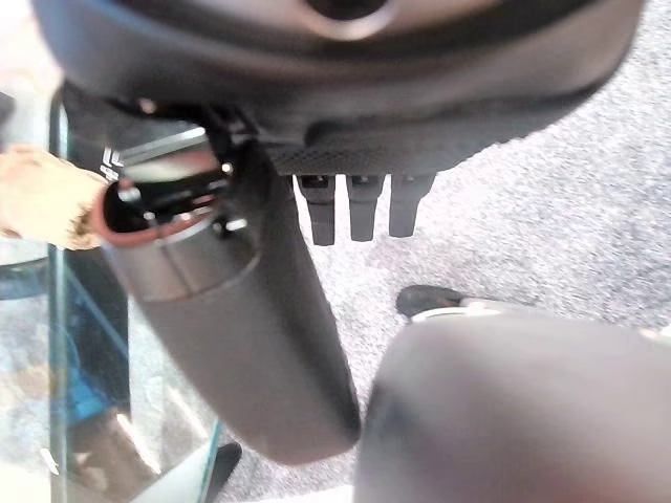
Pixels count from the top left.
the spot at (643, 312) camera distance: 0.512 m
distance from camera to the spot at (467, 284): 0.579 m
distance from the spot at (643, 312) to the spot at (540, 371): 0.585 m
